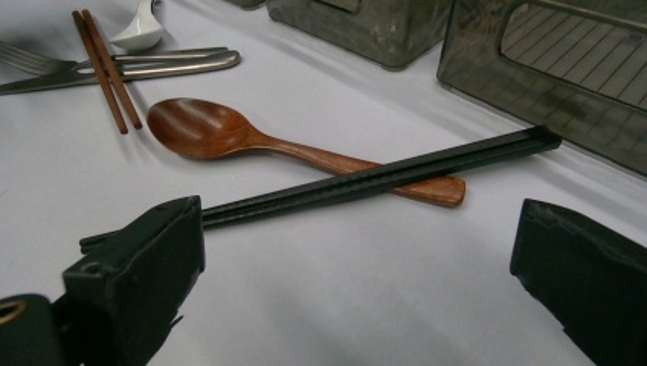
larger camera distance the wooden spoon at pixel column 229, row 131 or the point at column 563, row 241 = The wooden spoon at pixel column 229, row 131.
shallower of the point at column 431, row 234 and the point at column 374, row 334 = The point at column 374, row 334.
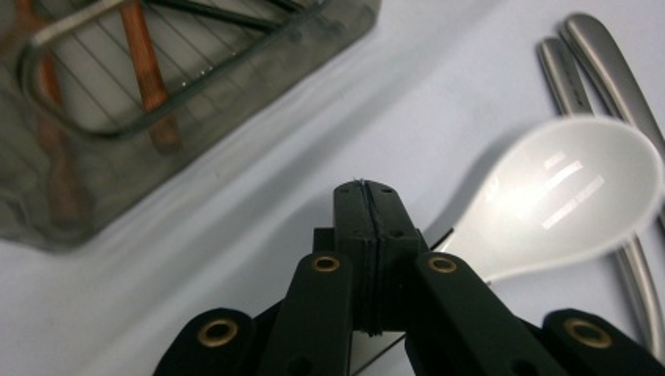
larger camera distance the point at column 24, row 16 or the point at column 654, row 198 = The point at column 24, row 16.
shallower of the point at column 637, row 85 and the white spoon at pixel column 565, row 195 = The white spoon at pixel column 565, row 195.
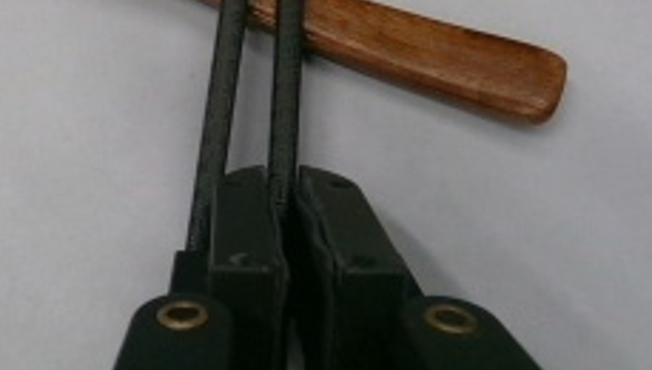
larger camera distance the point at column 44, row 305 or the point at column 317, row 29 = The point at column 317, row 29.
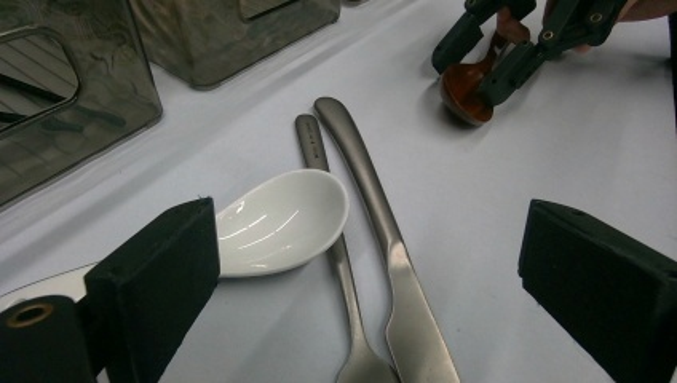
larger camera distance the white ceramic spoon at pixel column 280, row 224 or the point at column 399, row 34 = The point at column 399, row 34.
